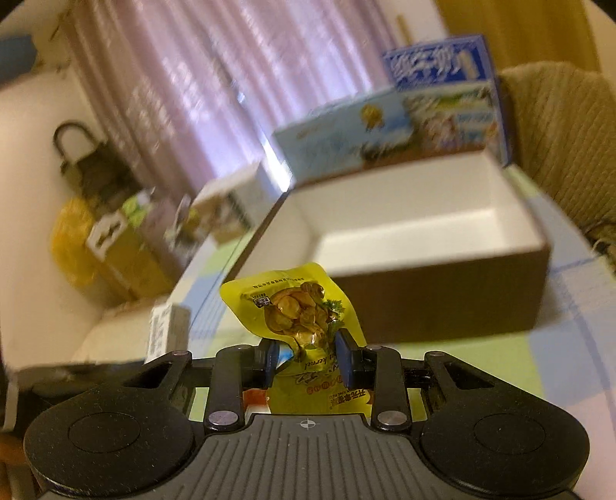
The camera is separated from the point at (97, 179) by 149 cm.
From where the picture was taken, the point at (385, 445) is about 5 cm away.
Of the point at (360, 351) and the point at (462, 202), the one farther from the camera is the point at (462, 202).
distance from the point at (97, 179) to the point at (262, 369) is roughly 206 cm
